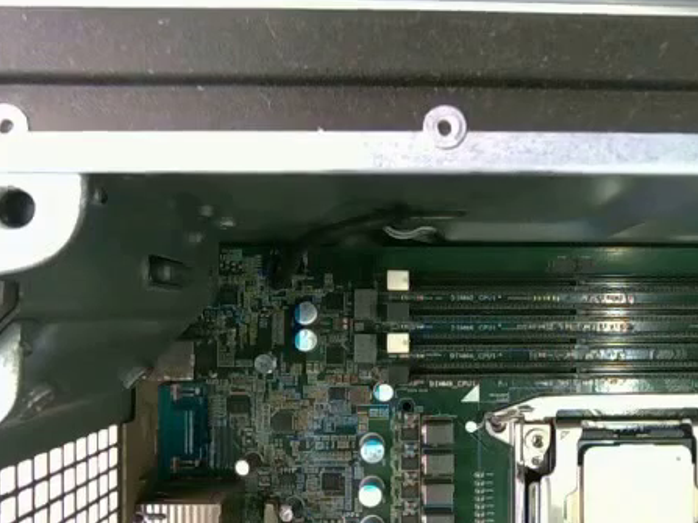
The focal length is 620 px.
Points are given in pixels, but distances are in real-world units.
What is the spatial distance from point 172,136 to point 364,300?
0.469 ft

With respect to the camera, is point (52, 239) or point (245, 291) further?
point (245, 291)

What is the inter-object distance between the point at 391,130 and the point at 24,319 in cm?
5.8

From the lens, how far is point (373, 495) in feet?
0.667

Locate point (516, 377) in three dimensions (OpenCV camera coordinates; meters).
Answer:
(0.059, 0.041, 0.212)

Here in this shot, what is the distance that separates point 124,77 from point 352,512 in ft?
0.582

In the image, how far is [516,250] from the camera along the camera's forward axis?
0.213 m

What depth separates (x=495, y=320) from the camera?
213 millimetres

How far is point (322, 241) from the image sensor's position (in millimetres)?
210

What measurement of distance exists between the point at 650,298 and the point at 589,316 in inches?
0.91

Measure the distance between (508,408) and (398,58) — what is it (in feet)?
0.546

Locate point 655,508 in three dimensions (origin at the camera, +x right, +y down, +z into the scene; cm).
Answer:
(10.5, 8.5, 19.8)

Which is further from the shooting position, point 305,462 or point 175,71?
point 305,462

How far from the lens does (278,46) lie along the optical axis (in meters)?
0.072

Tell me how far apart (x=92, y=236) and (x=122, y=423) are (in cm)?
9.6

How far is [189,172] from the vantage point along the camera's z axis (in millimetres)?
74

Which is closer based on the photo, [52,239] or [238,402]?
[52,239]

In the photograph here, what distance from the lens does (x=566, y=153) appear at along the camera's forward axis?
7.1cm

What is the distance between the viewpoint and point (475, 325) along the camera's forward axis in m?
0.213

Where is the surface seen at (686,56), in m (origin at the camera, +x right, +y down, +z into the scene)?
(0.039, -0.024, 0.069)

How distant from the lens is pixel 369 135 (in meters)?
0.072
